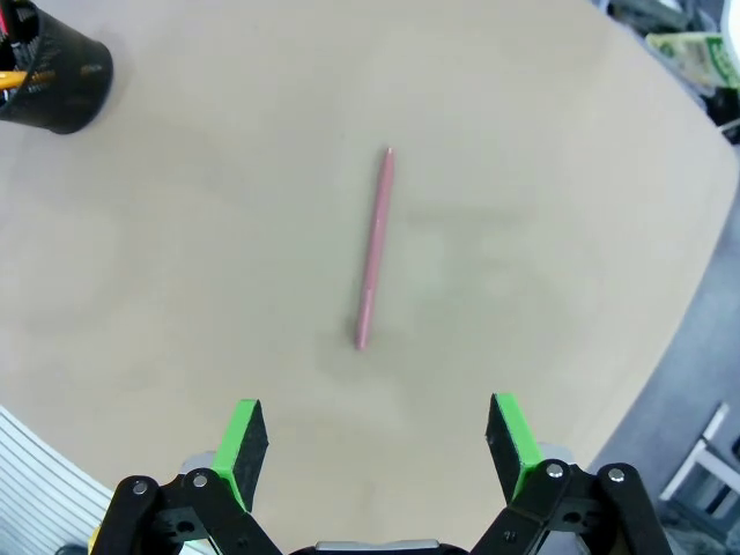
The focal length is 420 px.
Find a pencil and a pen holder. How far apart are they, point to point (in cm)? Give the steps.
Pencil: at (389, 161), depth ~ 27.3 cm
Pen holder: at (60, 97), depth ~ 20.7 cm
Difference across the image ~ 22.7 cm
Depth difference = 27.3 - 20.7 = 6.6 cm
Total distance = sqrt(difference across the image**2 + depth difference**2) = sqrt(22.7**2 + 6.6**2) = 23.6 cm
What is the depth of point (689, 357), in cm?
132.0
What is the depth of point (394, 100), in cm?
26.9
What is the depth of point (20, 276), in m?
0.276
